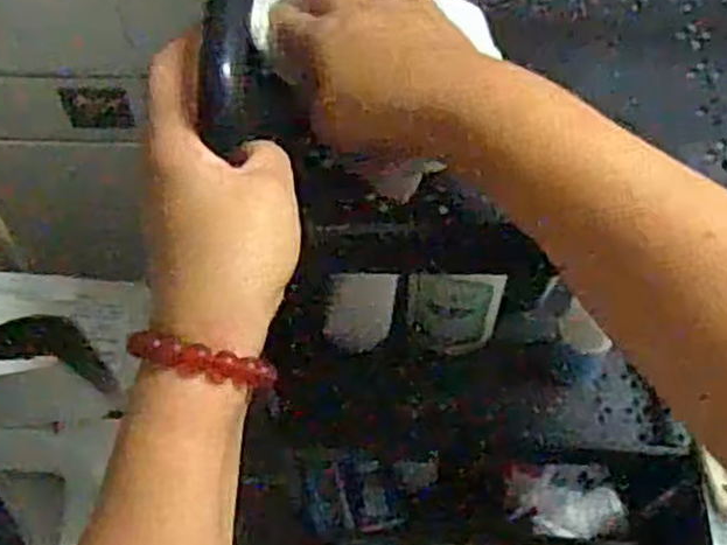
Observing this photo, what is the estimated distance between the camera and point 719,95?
0.46 m

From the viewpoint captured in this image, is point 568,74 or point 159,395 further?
point 568,74

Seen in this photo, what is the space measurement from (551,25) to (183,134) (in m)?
0.24

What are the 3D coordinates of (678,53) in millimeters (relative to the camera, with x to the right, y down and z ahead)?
(166, -116, 478)

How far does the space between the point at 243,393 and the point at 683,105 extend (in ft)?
0.90

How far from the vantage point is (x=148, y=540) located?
32.2 cm

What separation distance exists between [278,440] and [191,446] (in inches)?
35.21

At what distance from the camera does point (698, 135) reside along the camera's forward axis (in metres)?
0.45

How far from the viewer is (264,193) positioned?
34.9 cm

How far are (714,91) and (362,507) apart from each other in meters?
0.88

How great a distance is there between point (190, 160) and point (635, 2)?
0.28 meters

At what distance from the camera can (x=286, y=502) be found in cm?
120.7

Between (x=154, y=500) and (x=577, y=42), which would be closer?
(x=154, y=500)

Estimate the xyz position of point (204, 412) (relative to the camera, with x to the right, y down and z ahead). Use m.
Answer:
(-0.059, 0.052, 0.329)

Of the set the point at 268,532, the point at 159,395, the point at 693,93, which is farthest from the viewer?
the point at 268,532

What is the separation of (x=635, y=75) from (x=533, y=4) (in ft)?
0.22

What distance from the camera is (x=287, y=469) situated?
120.8 cm

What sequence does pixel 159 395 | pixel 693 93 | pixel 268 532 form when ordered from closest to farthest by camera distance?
1. pixel 159 395
2. pixel 693 93
3. pixel 268 532

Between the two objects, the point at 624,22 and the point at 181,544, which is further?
the point at 624,22

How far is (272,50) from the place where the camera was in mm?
448

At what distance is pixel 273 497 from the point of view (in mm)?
1203

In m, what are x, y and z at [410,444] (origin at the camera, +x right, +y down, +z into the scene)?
(0.063, 0.235, 1.223)

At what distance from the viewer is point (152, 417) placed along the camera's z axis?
0.32 meters
